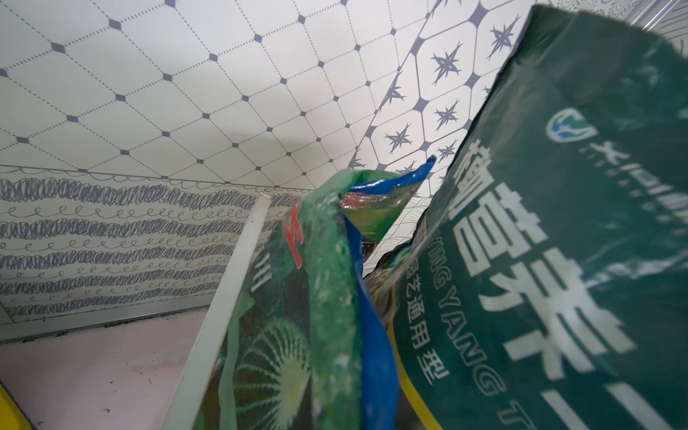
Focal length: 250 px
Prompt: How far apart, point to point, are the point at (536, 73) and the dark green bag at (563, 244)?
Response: 8.4 centimetres

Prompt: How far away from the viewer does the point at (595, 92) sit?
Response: 9.7 centimetres

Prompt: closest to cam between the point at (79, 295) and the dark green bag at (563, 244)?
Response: The dark green bag at (563, 244)

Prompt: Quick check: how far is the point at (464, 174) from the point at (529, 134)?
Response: 3.6 centimetres

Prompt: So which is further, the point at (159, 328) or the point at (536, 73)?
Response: The point at (159, 328)

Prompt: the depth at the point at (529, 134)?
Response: 11.0 centimetres

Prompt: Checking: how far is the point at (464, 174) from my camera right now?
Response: 14.2 centimetres

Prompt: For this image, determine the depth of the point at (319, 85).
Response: 28.4 centimetres

